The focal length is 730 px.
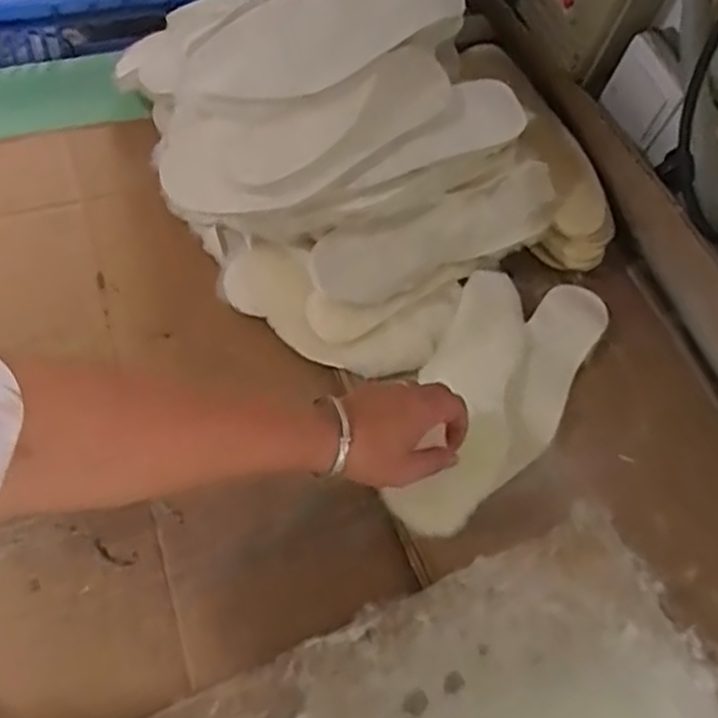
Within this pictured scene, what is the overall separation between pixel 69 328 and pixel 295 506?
10.69 inches

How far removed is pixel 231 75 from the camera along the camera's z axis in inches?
22.12

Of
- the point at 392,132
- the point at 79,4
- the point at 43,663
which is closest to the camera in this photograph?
the point at 43,663

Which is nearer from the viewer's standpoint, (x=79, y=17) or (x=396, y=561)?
(x=396, y=561)

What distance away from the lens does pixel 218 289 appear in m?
0.69

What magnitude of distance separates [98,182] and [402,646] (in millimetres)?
540

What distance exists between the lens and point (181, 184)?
0.59 meters

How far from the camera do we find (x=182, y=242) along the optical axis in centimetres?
72.8

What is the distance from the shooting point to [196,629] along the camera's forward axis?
55.3 cm

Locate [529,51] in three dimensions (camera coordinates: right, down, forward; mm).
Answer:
(165, -299, 719)

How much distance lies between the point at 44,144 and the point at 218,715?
585 mm

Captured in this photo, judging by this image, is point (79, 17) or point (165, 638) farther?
point (79, 17)

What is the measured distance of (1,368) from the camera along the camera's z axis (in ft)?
1.09

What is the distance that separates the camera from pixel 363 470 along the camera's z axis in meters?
0.50

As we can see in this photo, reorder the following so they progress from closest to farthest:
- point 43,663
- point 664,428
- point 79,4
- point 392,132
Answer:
1. point 43,663
2. point 392,132
3. point 664,428
4. point 79,4

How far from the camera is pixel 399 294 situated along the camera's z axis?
67.6 cm

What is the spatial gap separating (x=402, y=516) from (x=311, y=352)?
0.17 metres

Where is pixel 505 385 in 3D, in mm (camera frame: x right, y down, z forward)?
(129, 24, 659)

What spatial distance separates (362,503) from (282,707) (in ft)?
0.54

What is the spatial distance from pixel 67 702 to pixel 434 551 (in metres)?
0.30

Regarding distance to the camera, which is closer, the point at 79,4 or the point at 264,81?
the point at 264,81

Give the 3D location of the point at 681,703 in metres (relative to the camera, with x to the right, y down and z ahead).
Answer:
(0.236, 0.253, 0.559)

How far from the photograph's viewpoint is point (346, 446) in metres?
0.49
